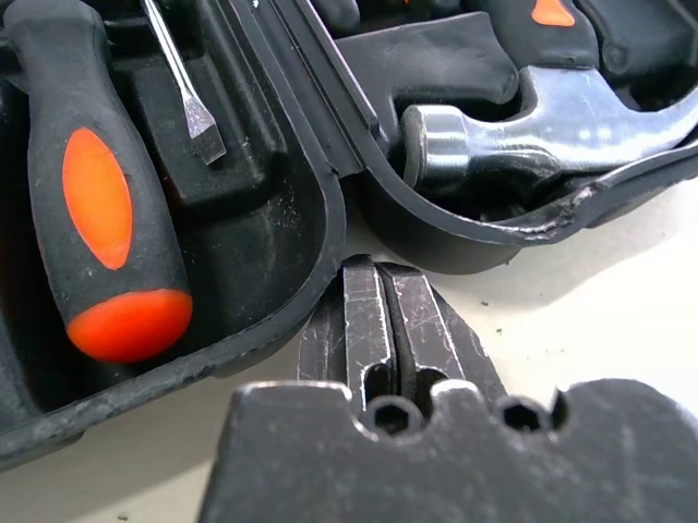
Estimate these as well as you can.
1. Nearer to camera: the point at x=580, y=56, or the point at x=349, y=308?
That would be the point at x=349, y=308.
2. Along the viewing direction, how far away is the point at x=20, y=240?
Maybe 9.9 cm.
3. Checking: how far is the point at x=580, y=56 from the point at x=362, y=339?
Somewhere around 11.5 cm.
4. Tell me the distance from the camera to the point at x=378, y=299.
Depth: 7.7 cm.
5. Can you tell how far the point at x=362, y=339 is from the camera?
Looks like 6.7 cm.
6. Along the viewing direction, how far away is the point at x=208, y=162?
Somewhere near 11.4 cm.
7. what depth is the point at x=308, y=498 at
Looks like 4.3 cm.
